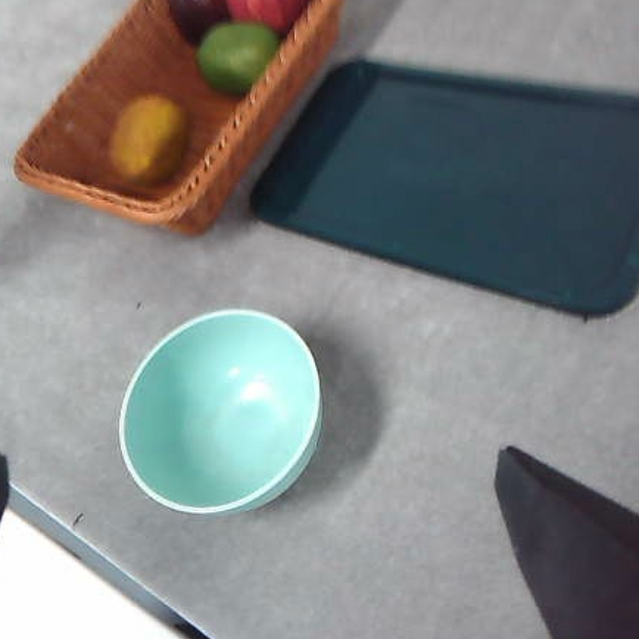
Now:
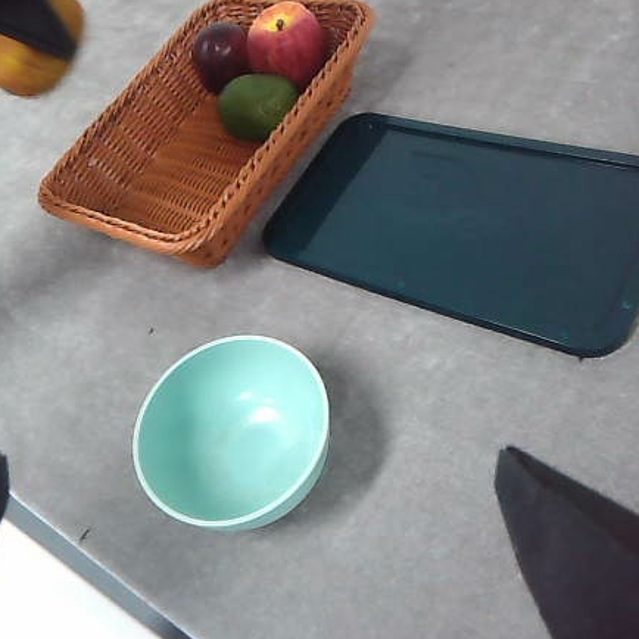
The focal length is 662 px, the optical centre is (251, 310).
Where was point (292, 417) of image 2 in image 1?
[284, 392]
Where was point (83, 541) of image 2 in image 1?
[77, 524]
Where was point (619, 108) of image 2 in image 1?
[626, 43]
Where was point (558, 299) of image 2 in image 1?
[561, 256]
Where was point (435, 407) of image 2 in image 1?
[432, 376]
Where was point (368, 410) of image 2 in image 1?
[363, 381]
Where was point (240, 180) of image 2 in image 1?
[222, 141]
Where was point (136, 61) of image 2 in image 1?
[111, 13]
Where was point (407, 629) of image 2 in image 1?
[406, 609]
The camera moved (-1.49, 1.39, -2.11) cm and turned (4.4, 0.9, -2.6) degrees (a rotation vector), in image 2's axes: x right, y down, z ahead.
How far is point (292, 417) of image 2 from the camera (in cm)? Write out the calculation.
In image 1: (284, 392)
Lens distortion: small
With the camera's turn undone = (284, 392) rotated by (-4.4, -0.9, 2.6) degrees = (269, 445)
Disparity in y = 445 - 417 = 28 px
Pixels from centre = 445 - 310 = 135 px
Depth = (focal length * move down - pixels from centre * move ahead) / disparity = (662 * 1.39 - 135 * (-2.11)) / 28 = (920.18 - (-284.85)) / 28 = 1205.03 / 28 = 43.0 cm
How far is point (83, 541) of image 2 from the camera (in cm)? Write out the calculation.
In image 1: (77, 524)
Lens distortion: small
With the camera's turn undone = (77, 524) rotated by (-4.4, -0.9, 2.6) degrees = (50, 574)
Disparity in x = 50 - 83 = -33 px
Pixels from centre = 50 - 251 = -201 px
Depth = (focal length * move right - pixels from centre * move ahead) / disparity = (662 * (-1.49) - (-201) * (-2.11)) / (-33) = (-986.38 - 424.11) / (-33) = -1410.49 / (-33) = 42.7 cm
